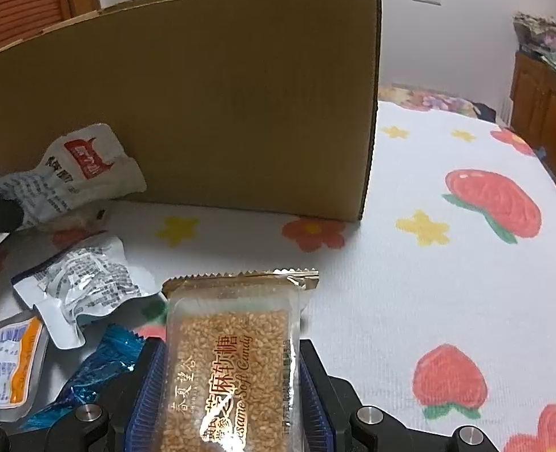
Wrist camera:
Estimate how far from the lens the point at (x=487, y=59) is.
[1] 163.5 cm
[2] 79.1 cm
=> 1
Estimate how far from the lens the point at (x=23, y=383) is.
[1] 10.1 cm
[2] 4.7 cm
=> 1
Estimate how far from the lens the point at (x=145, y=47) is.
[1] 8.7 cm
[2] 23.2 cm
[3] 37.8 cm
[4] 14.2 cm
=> 4
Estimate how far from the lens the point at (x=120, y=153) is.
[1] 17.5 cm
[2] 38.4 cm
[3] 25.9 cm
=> 1
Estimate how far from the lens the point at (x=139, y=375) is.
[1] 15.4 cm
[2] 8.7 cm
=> 2
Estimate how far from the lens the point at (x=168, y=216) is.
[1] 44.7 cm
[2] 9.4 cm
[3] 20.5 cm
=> 3
